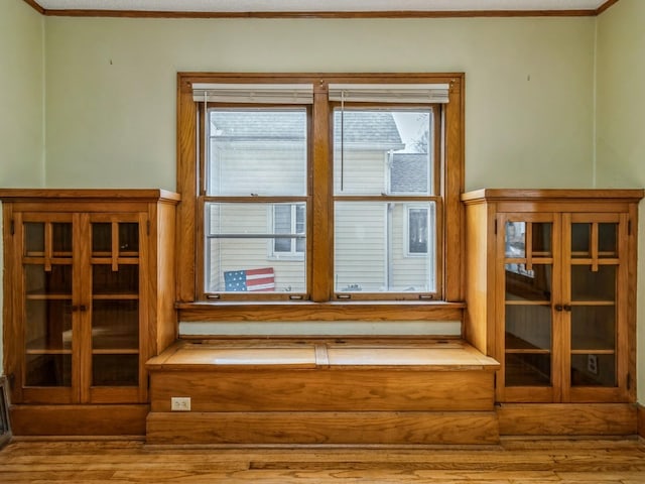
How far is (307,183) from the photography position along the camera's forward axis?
3180 millimetres

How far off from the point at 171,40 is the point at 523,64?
236 cm

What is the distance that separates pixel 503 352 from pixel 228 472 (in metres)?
1.70

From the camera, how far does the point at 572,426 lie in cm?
278

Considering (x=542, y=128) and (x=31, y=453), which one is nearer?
(x=31, y=453)

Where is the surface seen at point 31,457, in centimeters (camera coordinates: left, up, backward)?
(160, -118, -256)

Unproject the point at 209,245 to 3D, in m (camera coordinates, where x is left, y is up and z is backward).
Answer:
(0.78, -0.02, -3.20)

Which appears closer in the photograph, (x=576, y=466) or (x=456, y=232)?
(x=576, y=466)

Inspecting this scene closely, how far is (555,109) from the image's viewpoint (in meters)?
3.13

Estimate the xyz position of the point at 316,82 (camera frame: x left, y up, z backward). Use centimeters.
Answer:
(4, 107, -312)

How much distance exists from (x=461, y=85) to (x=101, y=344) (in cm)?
281

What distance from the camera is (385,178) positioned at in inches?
126

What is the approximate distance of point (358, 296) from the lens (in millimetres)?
3174

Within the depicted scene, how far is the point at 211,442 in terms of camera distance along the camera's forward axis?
2.67 meters

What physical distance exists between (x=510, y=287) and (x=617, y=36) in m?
1.74

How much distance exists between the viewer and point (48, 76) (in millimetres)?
3096

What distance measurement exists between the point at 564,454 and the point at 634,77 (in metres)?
2.25

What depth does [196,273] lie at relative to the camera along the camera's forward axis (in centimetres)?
315

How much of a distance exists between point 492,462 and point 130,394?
2096mm

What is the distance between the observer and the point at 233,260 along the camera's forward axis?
126 inches
